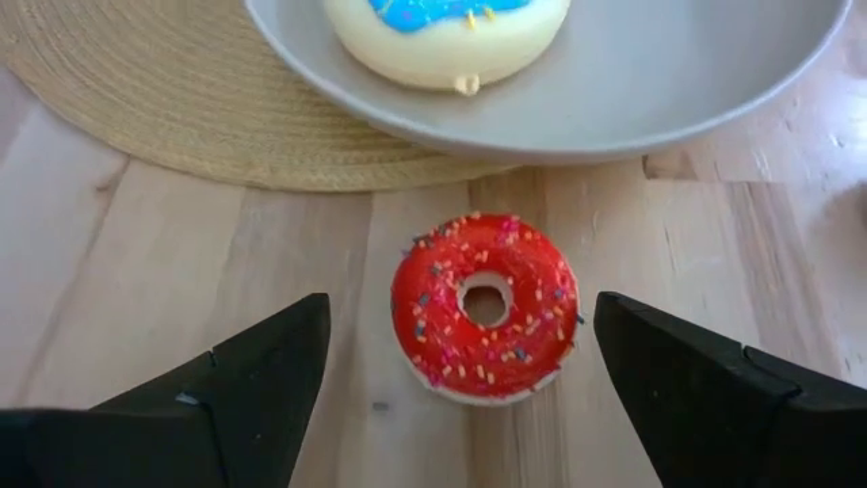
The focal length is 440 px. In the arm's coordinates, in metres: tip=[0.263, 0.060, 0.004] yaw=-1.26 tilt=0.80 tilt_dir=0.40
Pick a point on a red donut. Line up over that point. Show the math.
Red donut: at (484, 304)
Spot straight below the gripper: (474, 319)
Offset right in the picture ≈ 0.003 m
Offset up in the picture ≈ 0.007 m
Picture right, in the arm's axes = (cos(yaw), sin(yaw)) = (cos(-1.26), sin(-1.26)) = (0.306, -0.952)
Picture up, in the arm's axes = (-sin(yaw), cos(yaw)) = (0.952, 0.306)
Move = offset right × picture right + offset up × picture up = 0.003 × (0.306, -0.952) + 0.007 × (0.952, 0.306) = (0.008, -0.001) m
New position = tip + move = (0.263, 0.060) + (0.008, -0.001) = (0.271, 0.059) m
Distance to move = √(0.008² + (-0.001)²) = 0.008 m
Lined up before the move (within 0.02 m)? 0.008 < 0.02, so yes
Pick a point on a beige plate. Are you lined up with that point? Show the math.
Beige plate: at (678, 110)
Spot straight below the gripper: (474, 319)
Offset right in the picture ≈ 0.065 m
Offset up in the picture ≈ 0.064 m
Picture right, in the arm's axes = (cos(yaw), sin(yaw)) = (cos(-1.26), sin(-1.26)) = (0.306, -0.952)
Picture up, in the arm's axes = (-sin(yaw), cos(yaw)) = (0.952, 0.306)
Move = offset right × picture right + offset up × picture up = 0.065 × (0.306, -0.952) + 0.064 × (0.952, 0.306) = (0.081, -0.042) m
New position = tip + move = (0.263, 0.060) + (0.081, -0.042) = (0.344, 0.018) m
Distance to move = √(0.081² + (-0.042)²) = 0.091 m
Lined up (within 0.02 m)? 0.091 ≥ 0.02, so no
